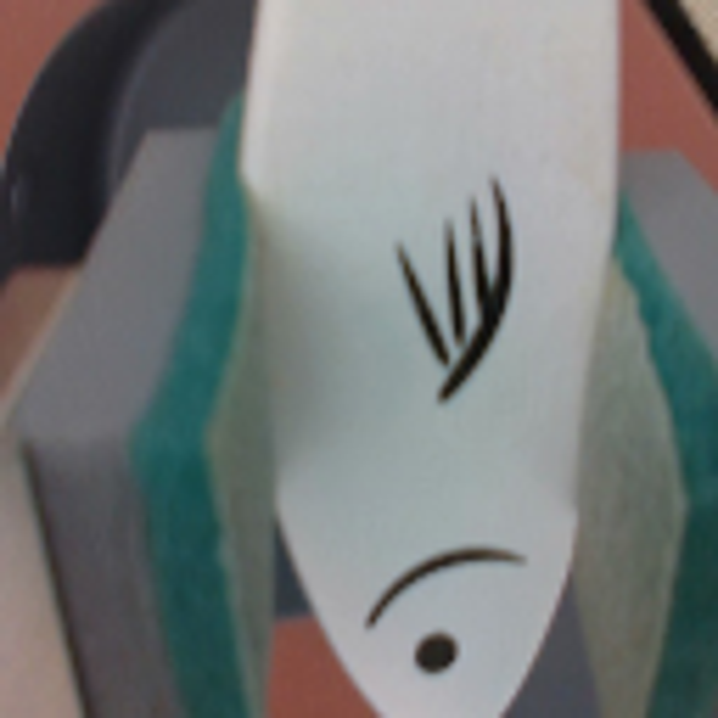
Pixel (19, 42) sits 23 centimeters from the camera.
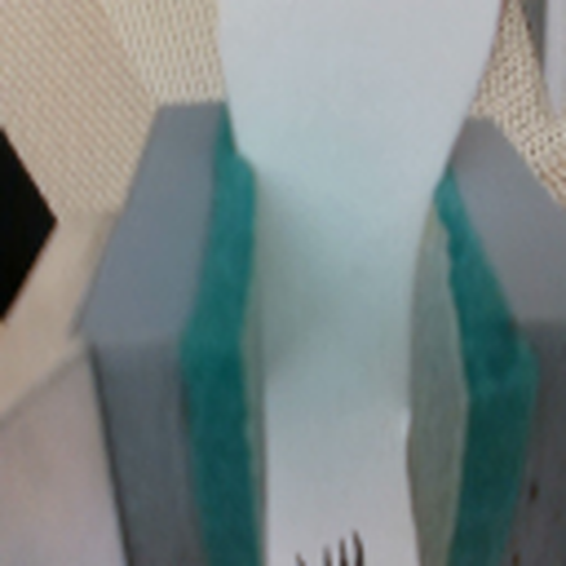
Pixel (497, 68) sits 15 centimeters from the camera.
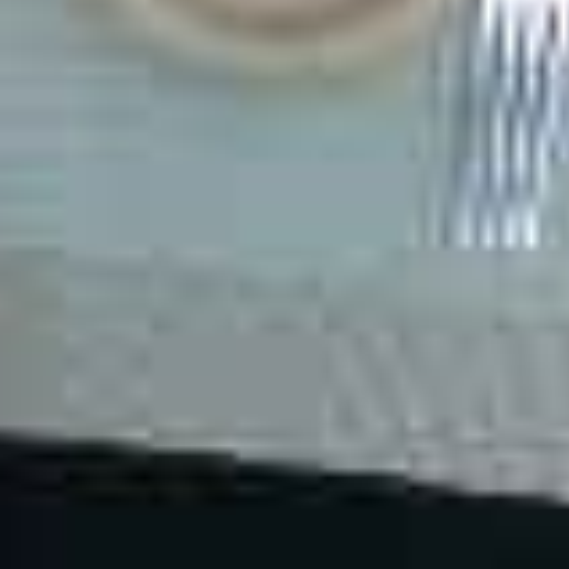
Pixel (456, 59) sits 33 centimeters from the camera.
